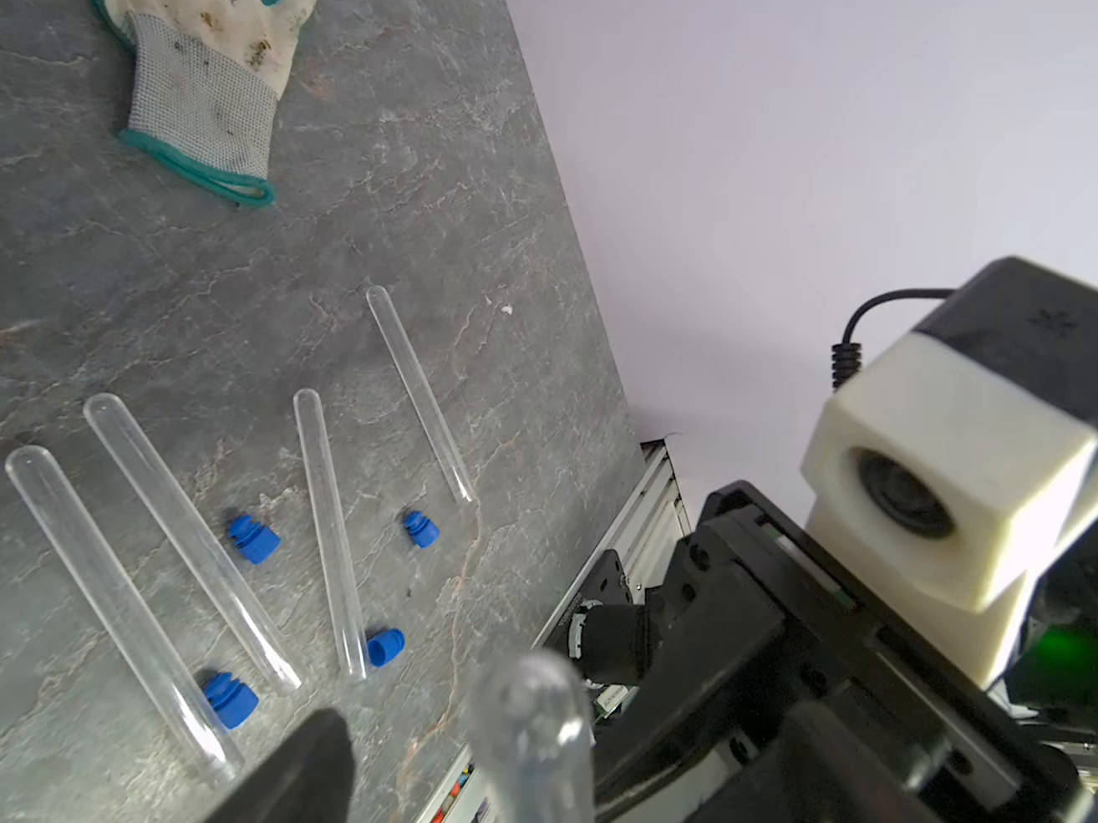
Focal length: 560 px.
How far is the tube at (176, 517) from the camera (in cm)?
23.8
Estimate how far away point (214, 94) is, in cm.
28.2
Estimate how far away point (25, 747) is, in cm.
19.7
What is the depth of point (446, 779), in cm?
35.3
